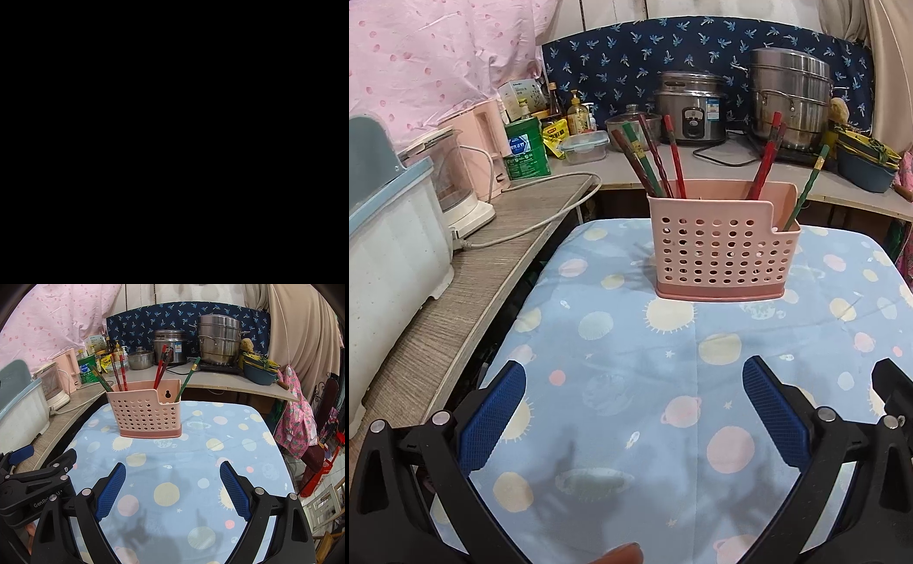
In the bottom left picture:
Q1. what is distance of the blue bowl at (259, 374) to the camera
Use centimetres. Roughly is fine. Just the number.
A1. 59

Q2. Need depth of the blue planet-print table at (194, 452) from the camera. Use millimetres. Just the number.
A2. 329

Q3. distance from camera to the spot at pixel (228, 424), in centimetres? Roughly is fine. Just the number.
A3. 41

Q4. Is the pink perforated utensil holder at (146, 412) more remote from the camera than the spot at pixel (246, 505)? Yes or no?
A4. Yes

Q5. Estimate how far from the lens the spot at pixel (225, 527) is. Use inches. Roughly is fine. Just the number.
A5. 7

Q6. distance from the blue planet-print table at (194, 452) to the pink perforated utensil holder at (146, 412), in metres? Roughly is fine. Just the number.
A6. 0.15

